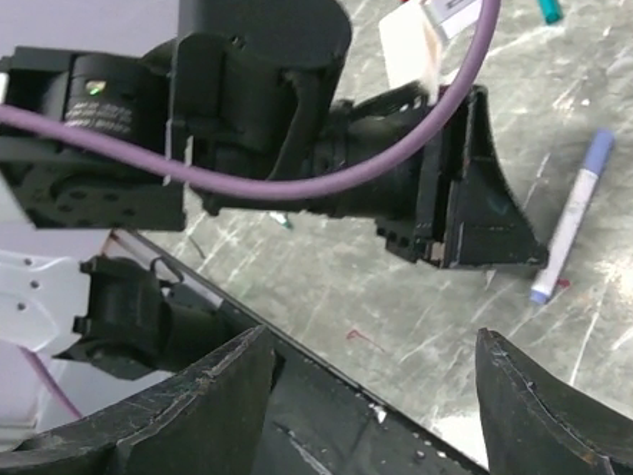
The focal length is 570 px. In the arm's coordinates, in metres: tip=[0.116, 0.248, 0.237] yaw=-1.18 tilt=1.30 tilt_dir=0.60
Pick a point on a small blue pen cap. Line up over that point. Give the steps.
Small blue pen cap: at (549, 6)
Spot straight below the gripper: (622, 420)
Gap right in the image: about -0.011 m
Gap up in the image: about 0.304 m
Image right, in the arm's axes = (cos(yaw), sin(yaw)) = (cos(-1.18), sin(-1.18)) = (0.381, -0.925)
Image up, in the arm's axes = (-sin(yaw), cos(yaw)) = (0.925, 0.381)
Move = gap right * image right + gap up * image up = -0.011 * (0.381, -0.925) + 0.304 * (0.925, 0.381) = (0.277, 0.126) m
Goal = tip + move = (0.116, 0.248) + (0.277, 0.126) = (0.393, 0.374) m
Distance to move = sqrt(0.277^2 + 0.126^2) = 0.304 m
Lined up before the move (within 0.02 m)? 0.304 >= 0.02, so no
